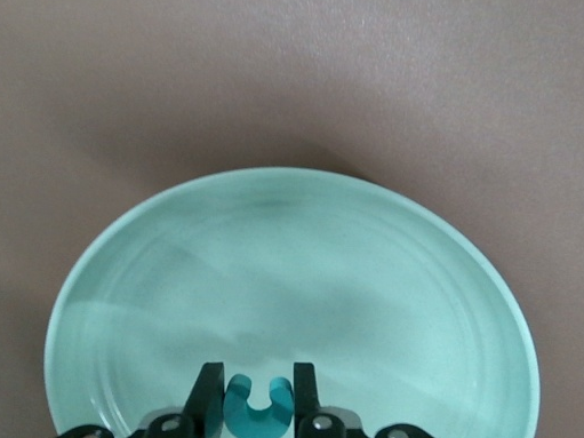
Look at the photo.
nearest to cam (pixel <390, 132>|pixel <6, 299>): pixel <390, 132>
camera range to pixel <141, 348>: 195 millimetres
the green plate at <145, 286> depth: 185 millimetres
